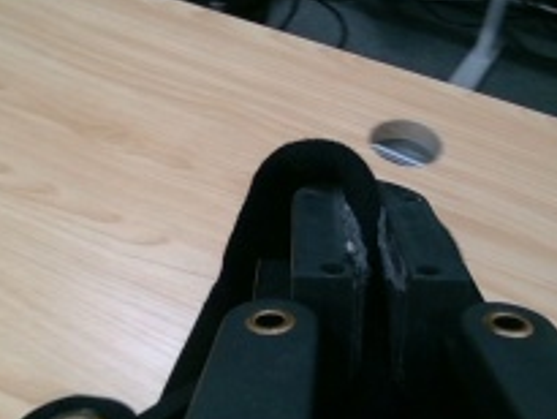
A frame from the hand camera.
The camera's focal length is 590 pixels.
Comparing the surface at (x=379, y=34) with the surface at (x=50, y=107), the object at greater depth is the surface at (x=379, y=34).
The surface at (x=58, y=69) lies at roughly 448 mm from the camera.
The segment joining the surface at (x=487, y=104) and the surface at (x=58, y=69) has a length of 322 mm.
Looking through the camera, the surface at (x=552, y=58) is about 1700 mm away.
